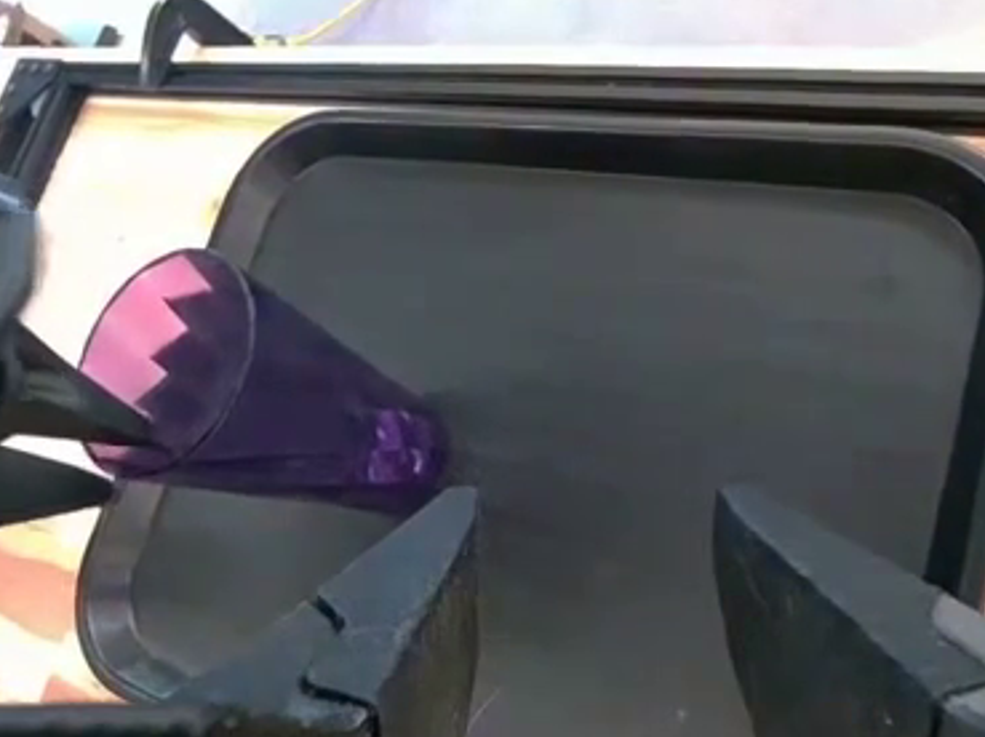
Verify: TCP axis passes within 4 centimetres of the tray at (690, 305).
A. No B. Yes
A
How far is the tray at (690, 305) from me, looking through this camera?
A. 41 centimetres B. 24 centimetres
A
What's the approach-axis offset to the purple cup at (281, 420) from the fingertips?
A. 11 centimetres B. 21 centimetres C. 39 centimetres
B
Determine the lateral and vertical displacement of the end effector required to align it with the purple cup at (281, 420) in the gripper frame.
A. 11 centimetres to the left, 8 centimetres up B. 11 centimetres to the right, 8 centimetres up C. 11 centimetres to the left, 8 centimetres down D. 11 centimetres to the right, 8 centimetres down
C
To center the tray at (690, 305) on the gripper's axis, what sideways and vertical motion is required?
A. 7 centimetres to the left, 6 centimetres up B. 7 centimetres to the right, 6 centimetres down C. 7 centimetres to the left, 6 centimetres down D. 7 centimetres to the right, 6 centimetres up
B
